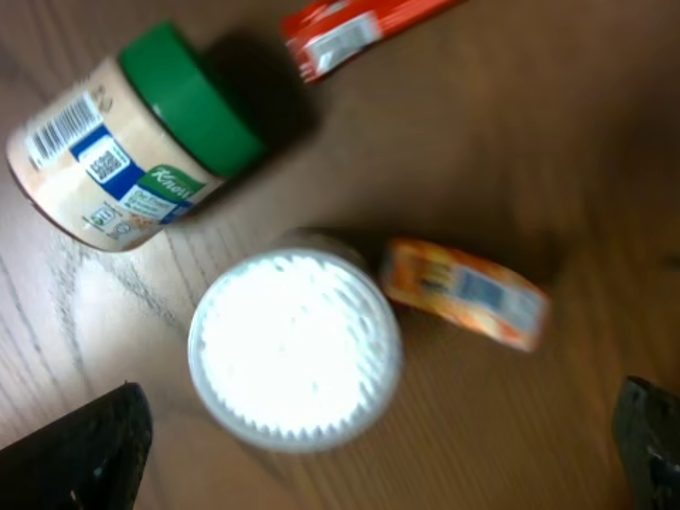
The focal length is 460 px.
If the red packet seen at x=336, y=27 is to end up where the barcode seen at x=48, y=140 is now, must it go left or right in the camera view?
Left.
Counting pixel rows from the top of the image, which of the red packet seen at x=336, y=27 or the orange packet seen at x=439, y=281 has the lower row index?
The red packet.
Which direction, right or left, is a sideways-moving arm going if it passes over the red packet seen at x=336, y=27 before the barcode seen at x=48, y=140?
Left.
